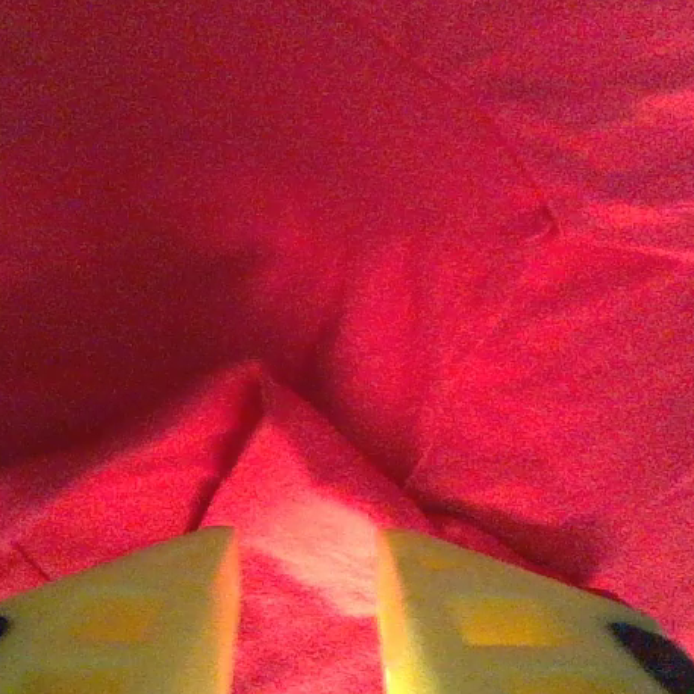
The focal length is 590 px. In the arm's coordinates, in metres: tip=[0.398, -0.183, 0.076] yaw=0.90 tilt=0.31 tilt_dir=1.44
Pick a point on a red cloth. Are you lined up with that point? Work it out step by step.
Red cloth: pixel (182, 256)
Going straight down, the gripper lands at: (254, 431)
Offset right in the picture ≈ -0.013 m
Offset up in the picture ≈ 0.039 m
Picture right, in the arm's axes = (cos(yaw), sin(yaw)) = (cos(0.90), sin(0.90)) = (0.622, 0.783)
Picture up, in the arm's axes = (-sin(yaw), cos(yaw)) = (-0.783, 0.622)
Move = offset right × picture right + offset up × picture up = -0.013 × (0.622, 0.783) + 0.039 × (-0.783, 0.622) = (-0.039, 0.014) m
New position = tip + move = (0.398, -0.183) + (-0.039, 0.014) = (0.359, -0.169) m
Length of the move = √((-0.039)² + 0.014²) = 0.041 m
Lined up (within 0.02 m)? 0.041 ≥ 0.02, so no
